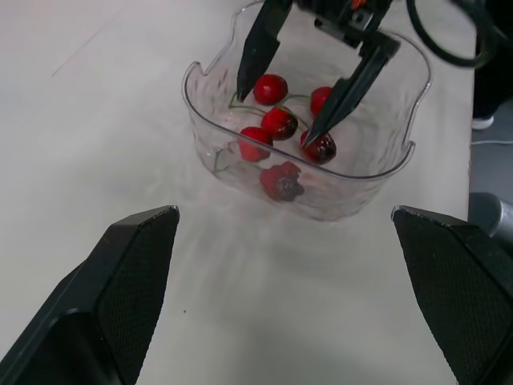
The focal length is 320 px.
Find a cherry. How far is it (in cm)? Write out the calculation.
Position in the image: (271, 88)
Edges: (270, 74), (270, 104)
Span in the image = 104 − 74 = 30 px
Real span ≈ 2.6 cm
Distance from the camera = focal length × real span / span in the image = 320 × 2.6 / 30 = 27.7 cm
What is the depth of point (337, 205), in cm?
24.5
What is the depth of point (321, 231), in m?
0.23
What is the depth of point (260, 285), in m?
0.21
